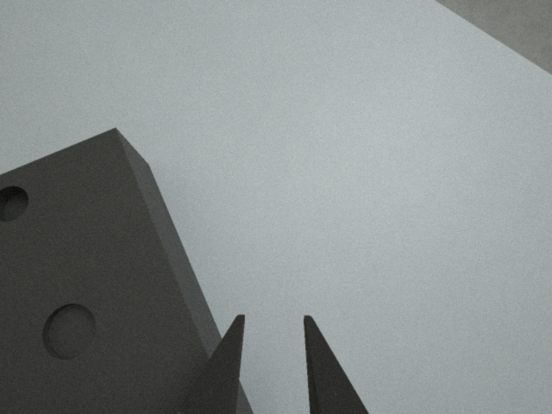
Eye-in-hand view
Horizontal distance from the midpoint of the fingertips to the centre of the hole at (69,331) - 0.090 m
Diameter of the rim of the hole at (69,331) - 0.023 m
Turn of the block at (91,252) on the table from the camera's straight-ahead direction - 28°
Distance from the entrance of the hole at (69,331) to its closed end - 0.004 m
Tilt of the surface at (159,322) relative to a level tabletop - 0°
